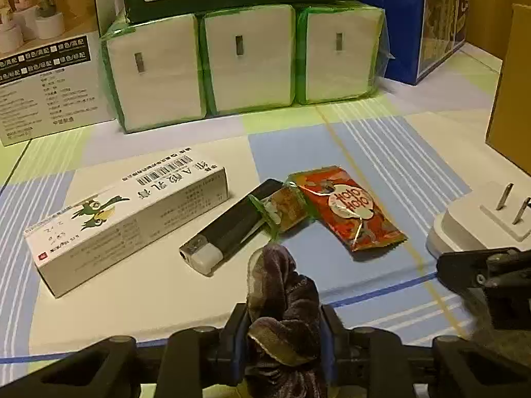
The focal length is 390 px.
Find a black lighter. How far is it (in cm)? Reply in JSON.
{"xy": [227, 235], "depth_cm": 21.1}
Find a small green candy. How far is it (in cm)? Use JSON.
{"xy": [284, 210], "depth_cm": 21.6}
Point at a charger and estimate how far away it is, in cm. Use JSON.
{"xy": [487, 222], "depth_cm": 18.7}
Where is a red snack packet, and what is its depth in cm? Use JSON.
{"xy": [351, 215], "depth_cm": 21.1}
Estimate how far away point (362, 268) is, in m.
0.20
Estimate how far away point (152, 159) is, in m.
0.29
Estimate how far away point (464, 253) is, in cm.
17.6
